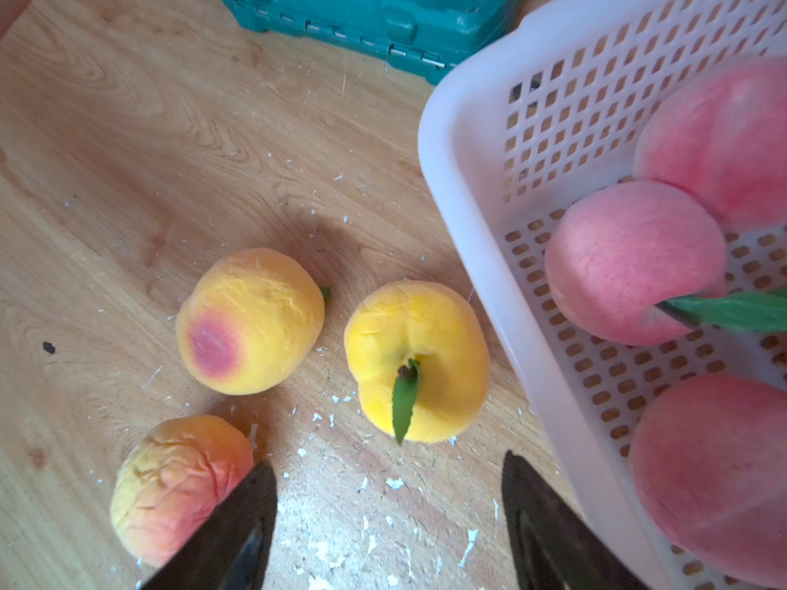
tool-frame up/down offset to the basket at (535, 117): 8.5 centimetres up
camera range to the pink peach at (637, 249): 13.9 centimetres
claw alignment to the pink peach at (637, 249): 10.3 centimetres right, then 3.9 centimetres up
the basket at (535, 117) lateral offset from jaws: 7.1 centimetres right
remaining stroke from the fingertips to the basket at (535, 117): 12.1 centimetres
